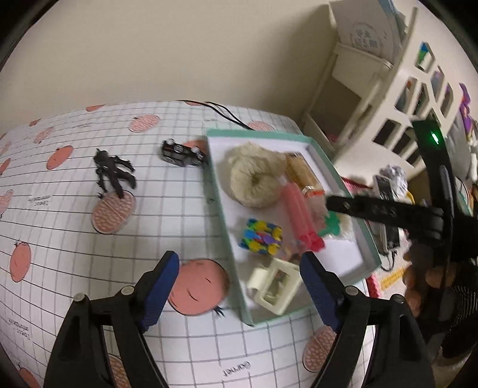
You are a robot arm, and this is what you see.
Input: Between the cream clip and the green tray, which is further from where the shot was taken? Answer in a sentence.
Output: Ranking the green tray and the cream clip by depth, the farther comes out as the green tray.
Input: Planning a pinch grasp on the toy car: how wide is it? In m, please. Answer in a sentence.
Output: The toy car is roughly 0.033 m across.
